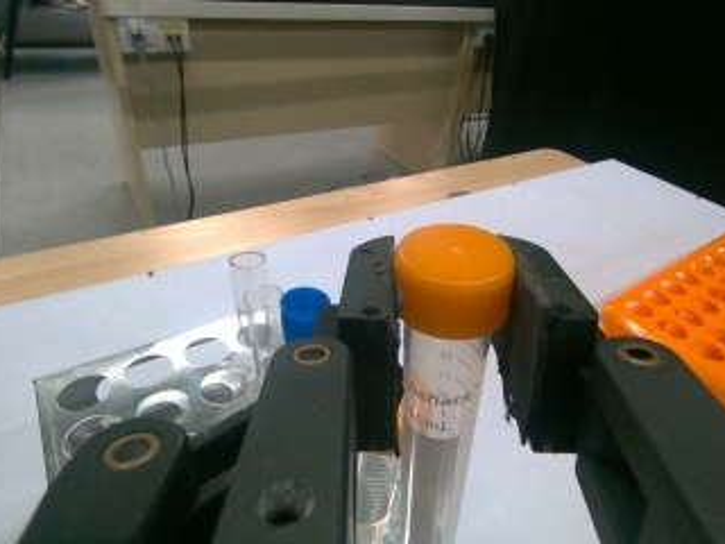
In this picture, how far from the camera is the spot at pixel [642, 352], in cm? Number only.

7.2

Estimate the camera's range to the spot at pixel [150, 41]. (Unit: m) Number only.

1.354

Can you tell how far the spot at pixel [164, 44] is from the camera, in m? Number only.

1.370

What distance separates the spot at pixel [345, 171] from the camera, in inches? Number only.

87.4

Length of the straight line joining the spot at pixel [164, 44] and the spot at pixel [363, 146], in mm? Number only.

1240

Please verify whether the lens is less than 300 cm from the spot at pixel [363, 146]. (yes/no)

yes

